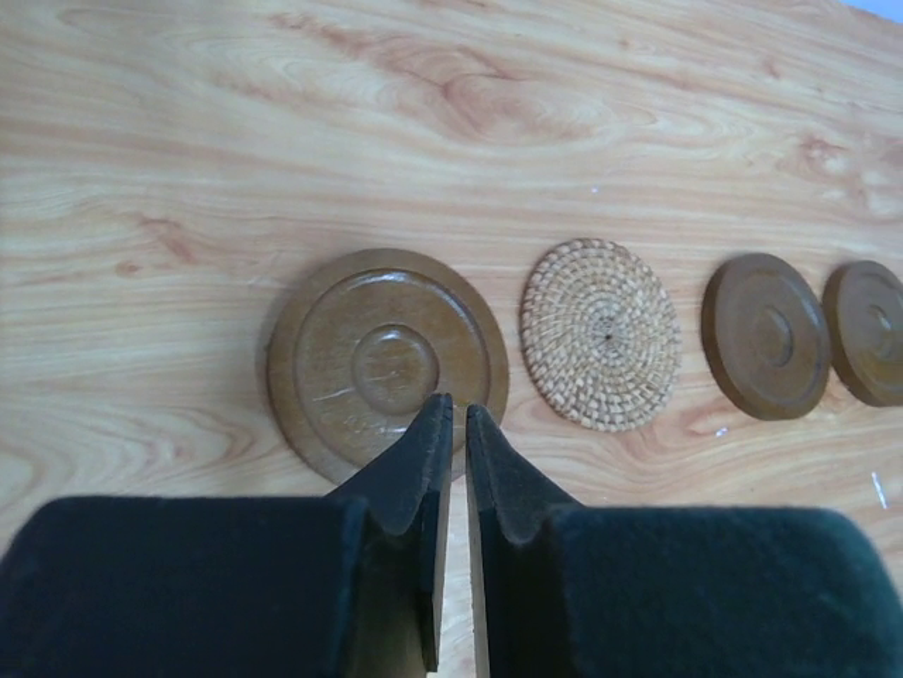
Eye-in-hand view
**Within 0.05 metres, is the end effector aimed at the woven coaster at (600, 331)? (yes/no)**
No.

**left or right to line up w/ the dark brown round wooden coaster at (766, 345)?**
right

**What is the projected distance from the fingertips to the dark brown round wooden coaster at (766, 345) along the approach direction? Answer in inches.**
5.8

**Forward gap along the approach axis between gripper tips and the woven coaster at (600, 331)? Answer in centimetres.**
11.7

